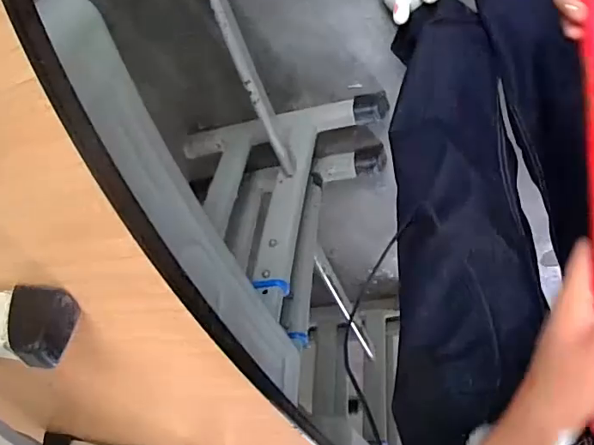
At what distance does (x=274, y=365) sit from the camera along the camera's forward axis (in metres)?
0.537

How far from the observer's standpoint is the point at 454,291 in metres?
0.506

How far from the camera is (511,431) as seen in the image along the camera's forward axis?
255 millimetres

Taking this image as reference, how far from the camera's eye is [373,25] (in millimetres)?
898

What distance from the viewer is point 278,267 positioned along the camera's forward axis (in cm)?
78.1

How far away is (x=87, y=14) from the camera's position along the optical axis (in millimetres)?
338

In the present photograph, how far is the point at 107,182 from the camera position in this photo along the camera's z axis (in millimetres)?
244

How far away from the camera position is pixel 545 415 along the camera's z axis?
0.808 ft

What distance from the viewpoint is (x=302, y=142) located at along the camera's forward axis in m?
0.960
